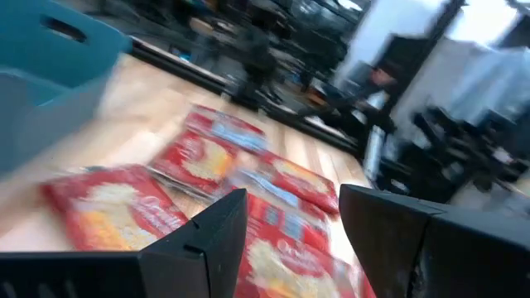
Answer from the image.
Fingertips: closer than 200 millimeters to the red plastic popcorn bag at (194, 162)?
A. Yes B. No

B

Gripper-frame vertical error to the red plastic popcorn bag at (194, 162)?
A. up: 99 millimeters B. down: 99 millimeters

B

